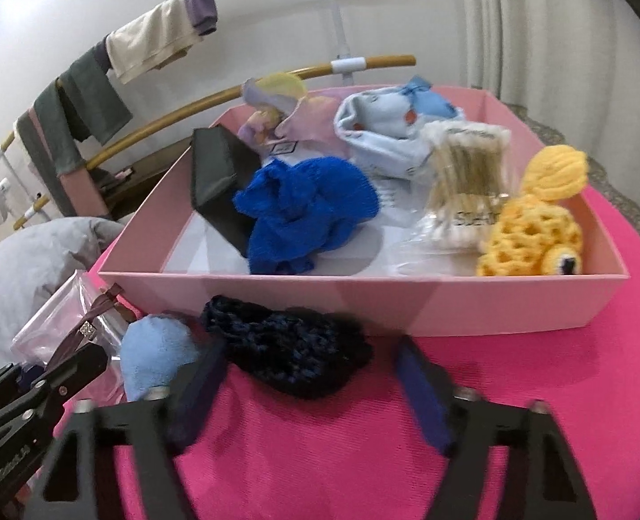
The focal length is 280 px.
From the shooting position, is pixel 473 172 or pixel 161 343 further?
pixel 473 172

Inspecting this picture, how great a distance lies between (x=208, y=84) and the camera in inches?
42.93

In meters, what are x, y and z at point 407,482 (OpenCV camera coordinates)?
(0.038, 0.092, 0.082)

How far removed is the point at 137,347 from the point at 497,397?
0.550ft

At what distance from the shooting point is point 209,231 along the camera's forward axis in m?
0.201

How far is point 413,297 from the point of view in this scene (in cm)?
9.7

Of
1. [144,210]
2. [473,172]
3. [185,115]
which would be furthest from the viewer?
[185,115]

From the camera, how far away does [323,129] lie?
0.187 metres

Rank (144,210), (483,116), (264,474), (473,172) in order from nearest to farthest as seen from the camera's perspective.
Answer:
(264,474) → (473,172) → (144,210) → (483,116)

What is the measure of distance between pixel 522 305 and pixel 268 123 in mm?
226

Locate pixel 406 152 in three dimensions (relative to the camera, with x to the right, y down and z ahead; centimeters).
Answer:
(5.2, -6.4, 15.1)

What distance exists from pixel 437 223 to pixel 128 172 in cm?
152.0

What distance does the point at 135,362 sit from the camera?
0.098 metres

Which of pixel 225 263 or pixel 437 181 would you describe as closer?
pixel 437 181

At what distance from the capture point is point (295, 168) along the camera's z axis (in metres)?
0.133

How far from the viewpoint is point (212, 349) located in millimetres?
98

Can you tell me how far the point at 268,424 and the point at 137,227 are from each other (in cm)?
15.4

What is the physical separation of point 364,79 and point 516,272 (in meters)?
1.501

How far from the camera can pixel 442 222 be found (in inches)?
5.31

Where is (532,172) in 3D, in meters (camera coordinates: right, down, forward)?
(0.109, -0.045, 0.104)

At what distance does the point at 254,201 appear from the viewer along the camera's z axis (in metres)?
0.120

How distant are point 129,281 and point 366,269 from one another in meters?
0.133

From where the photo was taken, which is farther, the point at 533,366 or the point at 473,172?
the point at 473,172
